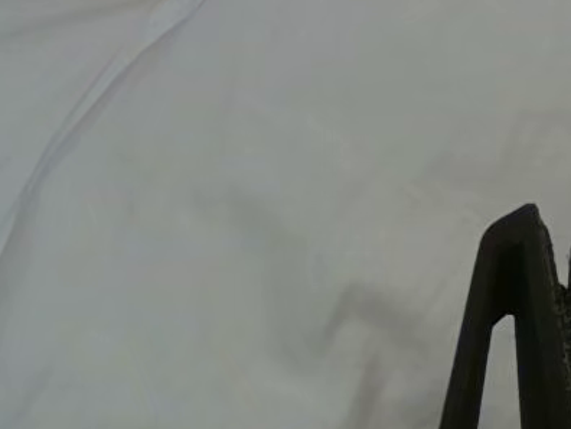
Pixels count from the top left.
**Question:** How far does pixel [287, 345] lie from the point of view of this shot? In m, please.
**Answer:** 0.264 meters

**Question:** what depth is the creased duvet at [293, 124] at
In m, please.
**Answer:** 0.290 meters

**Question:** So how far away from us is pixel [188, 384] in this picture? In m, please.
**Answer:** 0.272 meters

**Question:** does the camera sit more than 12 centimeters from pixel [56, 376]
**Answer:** yes

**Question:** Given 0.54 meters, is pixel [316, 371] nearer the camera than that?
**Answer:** yes

